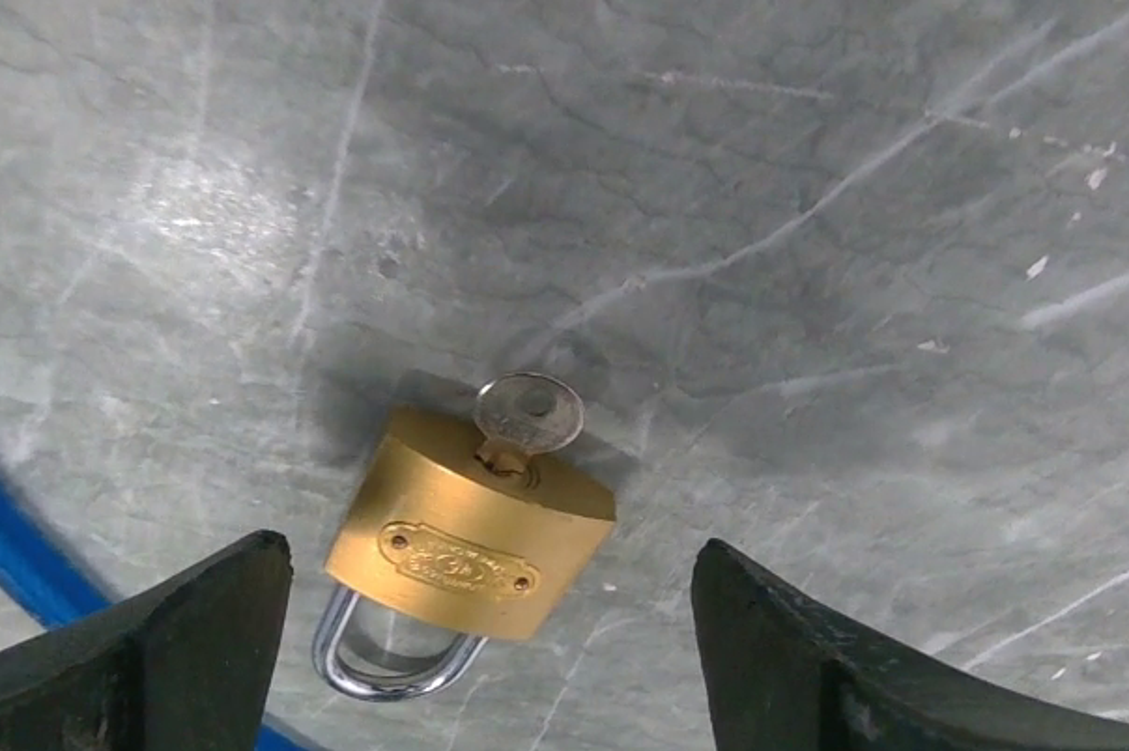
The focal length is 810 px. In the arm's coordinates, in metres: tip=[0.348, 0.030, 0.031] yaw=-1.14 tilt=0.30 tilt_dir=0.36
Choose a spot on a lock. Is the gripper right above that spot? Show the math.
Lock: pixel (475, 527)
Spot straight below the gripper: (488, 529)
Offset right in the picture ≈ -0.003 m
Offset up in the picture ≈ 0.000 m
Picture right, in the arm's axes = (cos(yaw), sin(yaw)) = (cos(-1.14), sin(-1.14)) = (0.418, -0.909)
Picture up, in the arm's axes = (-sin(yaw), cos(yaw)) = (0.909, 0.418)
Move = offset right × picture right + offset up × picture up = -0.003 × (0.418, -0.909) + 0.000 × (0.909, 0.418) = (-0.001, 0.003) m
Target = tip + move = (0.348, 0.030) + (-0.001, 0.003) = (0.347, 0.033) m
Length of the move = √((-0.001)² + 0.003²) = 0.003 m
Lined up (within 0.02 m)? 0.003 < 0.02, so yes
